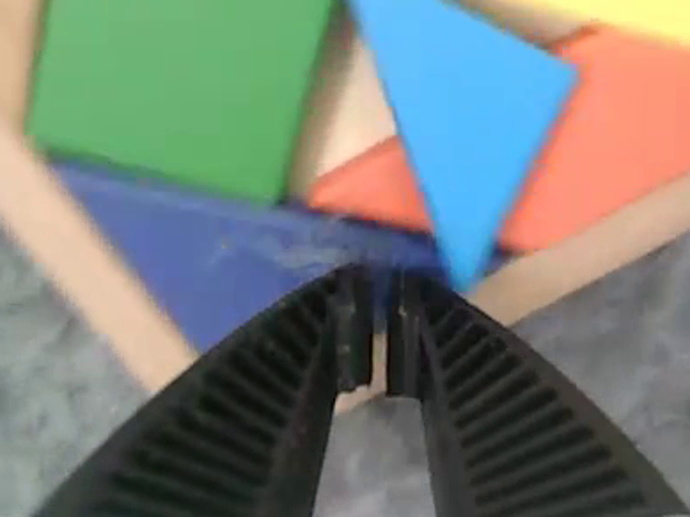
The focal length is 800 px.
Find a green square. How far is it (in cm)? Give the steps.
Location: (174, 39)
Edges: (43, 10), (316, 73)
Size in the image = √((316 − 43)² + (73 − 10)²) = 280 px
Actual size ≈ 3.5 cm
Distance from the camera = focal length × actual size ÷ size in the image = 800 × 3.5 ÷ 280 = 10.0 cm
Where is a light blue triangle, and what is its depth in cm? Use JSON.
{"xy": [456, 102], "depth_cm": 10.8}
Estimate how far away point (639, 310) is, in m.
0.138
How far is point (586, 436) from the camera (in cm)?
9.1
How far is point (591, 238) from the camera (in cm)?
12.3
